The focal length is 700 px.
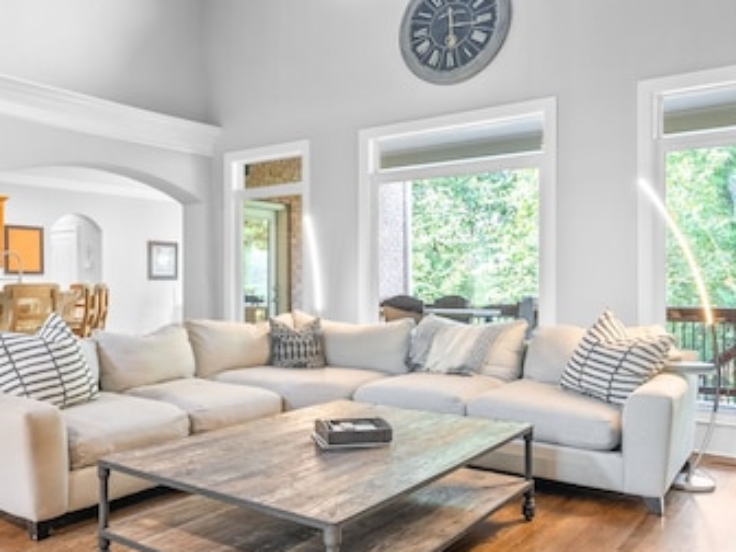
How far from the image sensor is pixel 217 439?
288cm

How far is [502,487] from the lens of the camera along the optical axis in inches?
127

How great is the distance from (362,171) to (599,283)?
2.10 metres

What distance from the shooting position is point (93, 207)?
9.77 meters

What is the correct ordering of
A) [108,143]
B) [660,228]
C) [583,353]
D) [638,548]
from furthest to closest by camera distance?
[108,143] > [660,228] > [583,353] > [638,548]

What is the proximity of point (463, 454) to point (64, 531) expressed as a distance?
1.75 meters

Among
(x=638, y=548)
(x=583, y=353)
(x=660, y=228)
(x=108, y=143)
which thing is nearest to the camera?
(x=638, y=548)

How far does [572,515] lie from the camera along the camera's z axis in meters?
3.43

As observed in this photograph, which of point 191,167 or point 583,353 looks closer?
point 583,353

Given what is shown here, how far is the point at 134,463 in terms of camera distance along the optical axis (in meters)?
2.48

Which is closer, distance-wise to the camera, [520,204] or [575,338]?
[575,338]

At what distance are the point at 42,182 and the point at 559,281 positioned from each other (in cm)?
708

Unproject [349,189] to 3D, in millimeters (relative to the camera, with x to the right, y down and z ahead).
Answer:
(-183, -745, 6062)

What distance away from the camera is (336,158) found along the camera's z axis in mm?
6130

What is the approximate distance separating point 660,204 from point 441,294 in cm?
173

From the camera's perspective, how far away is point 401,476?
247cm

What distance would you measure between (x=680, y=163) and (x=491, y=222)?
1314 millimetres

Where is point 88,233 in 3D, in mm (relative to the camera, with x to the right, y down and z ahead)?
(-4134, -633, 9905)

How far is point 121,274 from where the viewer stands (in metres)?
10.2

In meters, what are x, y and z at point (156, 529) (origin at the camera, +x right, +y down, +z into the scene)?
(-0.78, 0.93, 2.49)

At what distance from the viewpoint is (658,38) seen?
15.8ft

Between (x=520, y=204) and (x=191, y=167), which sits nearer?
(x=520, y=204)

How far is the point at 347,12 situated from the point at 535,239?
255cm
